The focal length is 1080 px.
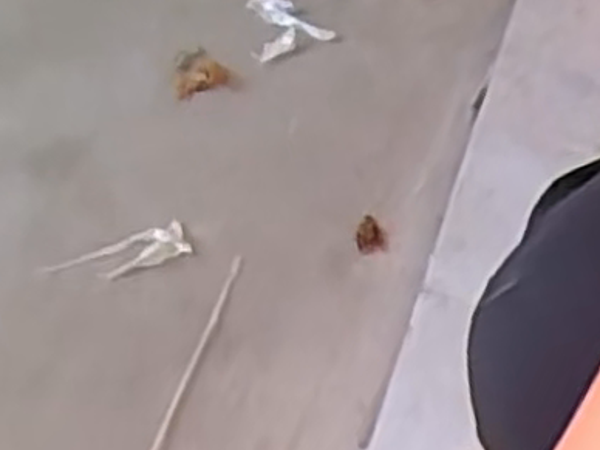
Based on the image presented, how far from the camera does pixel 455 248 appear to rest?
0.797 m

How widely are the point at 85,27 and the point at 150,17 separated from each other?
0.224 ft

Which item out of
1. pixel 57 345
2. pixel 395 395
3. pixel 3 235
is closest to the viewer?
pixel 395 395

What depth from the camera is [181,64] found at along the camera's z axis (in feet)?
3.202

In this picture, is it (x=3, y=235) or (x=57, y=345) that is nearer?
(x=57, y=345)

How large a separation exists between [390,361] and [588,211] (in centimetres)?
41.8

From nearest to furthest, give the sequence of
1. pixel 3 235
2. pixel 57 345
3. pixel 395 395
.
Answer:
1. pixel 395 395
2. pixel 57 345
3. pixel 3 235

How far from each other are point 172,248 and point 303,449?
205mm

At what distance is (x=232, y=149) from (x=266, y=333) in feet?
0.564

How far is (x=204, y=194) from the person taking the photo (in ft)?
2.867

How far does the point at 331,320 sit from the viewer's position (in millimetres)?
796

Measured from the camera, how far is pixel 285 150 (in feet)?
2.854

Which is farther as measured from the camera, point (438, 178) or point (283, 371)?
point (438, 178)

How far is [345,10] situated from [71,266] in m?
0.354

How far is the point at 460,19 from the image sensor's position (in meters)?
0.986

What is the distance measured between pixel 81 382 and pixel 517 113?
393mm

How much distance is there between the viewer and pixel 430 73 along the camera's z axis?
97.0 centimetres

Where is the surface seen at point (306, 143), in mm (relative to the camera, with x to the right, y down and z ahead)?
(6, -66, 871)

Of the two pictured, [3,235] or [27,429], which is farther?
[3,235]

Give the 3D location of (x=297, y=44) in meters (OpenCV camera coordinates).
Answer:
(-0.002, -0.167, 0.989)

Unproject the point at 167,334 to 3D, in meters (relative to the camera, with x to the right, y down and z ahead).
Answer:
(-0.097, 0.080, 0.808)

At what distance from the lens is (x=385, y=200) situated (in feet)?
2.828

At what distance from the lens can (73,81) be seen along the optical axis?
3.133 feet
